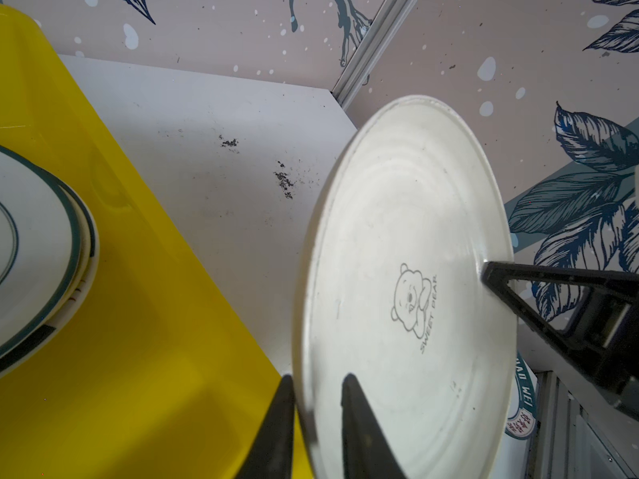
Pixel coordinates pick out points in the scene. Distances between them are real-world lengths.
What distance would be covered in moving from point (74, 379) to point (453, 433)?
0.252 meters

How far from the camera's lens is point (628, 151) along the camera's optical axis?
383mm

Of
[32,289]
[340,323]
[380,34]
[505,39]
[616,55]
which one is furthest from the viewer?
[380,34]

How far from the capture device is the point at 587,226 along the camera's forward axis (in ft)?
1.433

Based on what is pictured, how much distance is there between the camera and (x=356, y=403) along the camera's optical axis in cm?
7.2

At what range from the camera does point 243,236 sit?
31.7 cm

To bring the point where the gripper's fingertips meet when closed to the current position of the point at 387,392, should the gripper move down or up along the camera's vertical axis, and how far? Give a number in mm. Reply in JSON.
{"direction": "down", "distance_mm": 23}

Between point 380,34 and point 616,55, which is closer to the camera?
point 616,55

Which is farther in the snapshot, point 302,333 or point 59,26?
point 59,26

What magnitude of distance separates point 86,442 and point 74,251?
0.395 feet

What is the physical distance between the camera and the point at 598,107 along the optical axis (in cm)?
39.2

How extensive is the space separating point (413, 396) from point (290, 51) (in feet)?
1.852

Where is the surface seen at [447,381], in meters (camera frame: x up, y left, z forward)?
(-0.084, -0.081, 0.173)

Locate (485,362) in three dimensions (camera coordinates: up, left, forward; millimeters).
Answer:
(-81, -117, 193)

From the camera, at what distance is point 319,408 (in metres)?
0.077

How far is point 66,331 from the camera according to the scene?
195mm

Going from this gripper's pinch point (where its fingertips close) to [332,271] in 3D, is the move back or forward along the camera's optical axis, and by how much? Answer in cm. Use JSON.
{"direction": "forward", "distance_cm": 1.7}

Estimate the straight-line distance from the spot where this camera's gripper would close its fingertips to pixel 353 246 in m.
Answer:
0.056

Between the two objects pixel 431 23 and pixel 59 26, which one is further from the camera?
pixel 431 23

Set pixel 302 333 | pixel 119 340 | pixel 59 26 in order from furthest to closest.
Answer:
pixel 59 26, pixel 119 340, pixel 302 333

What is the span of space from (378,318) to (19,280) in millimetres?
235

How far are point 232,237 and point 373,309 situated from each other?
219mm

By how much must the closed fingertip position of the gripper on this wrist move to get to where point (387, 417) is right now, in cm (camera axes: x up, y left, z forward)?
(-3.3, -3.5, 3.9)

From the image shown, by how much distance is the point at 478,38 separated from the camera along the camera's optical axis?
0.467 m

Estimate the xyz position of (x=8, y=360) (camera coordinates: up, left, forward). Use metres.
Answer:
(-0.067, 0.184, 0.159)

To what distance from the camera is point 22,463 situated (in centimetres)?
15.9

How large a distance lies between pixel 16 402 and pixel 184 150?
259 mm
